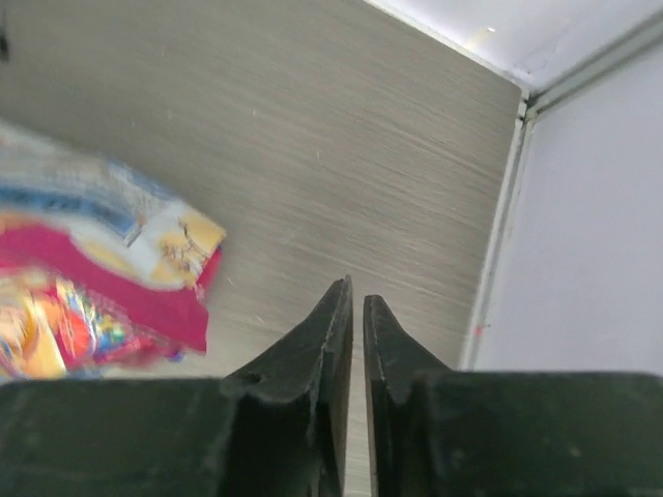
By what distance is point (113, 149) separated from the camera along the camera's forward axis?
17.63 inches

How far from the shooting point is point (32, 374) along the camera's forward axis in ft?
0.77

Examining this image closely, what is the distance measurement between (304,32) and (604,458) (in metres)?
0.57

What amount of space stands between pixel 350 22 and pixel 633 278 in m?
0.43

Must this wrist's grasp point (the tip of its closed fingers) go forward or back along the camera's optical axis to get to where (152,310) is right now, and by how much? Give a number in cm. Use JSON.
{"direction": "forward", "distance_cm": 2.7}

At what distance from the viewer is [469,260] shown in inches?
21.51

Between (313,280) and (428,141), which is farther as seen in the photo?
(428,141)

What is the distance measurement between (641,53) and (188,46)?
20.19 inches

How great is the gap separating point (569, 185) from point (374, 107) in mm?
259

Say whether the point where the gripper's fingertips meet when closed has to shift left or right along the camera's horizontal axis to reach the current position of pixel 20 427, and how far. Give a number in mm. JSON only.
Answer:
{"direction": "left", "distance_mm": 30}

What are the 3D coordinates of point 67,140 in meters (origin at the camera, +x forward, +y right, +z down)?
(0.438, -0.248, -0.102)

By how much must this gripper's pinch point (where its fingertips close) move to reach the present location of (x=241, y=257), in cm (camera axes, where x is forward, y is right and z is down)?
(31.8, -9.9, -0.8)

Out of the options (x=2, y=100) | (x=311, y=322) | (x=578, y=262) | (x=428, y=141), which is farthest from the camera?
(x=428, y=141)

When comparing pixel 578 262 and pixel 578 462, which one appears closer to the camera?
pixel 578 462

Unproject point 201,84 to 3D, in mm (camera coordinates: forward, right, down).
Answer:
(483, -137, -174)

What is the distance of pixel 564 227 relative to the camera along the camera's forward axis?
0.52 metres

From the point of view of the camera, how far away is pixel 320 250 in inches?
19.40

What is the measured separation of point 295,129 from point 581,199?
1.120ft

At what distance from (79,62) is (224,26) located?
0.15 m

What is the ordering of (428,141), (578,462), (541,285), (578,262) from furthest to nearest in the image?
(428,141)
(541,285)
(578,262)
(578,462)

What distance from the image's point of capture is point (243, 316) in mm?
459

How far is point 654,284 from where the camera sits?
38.3 centimetres

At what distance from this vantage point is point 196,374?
0.44 m

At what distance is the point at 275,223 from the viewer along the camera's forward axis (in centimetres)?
48.3

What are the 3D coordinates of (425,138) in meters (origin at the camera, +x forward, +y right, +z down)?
(0.555, 0.118, -0.138)

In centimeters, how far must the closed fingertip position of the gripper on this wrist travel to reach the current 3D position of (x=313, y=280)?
33.7

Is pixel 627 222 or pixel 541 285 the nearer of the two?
pixel 627 222
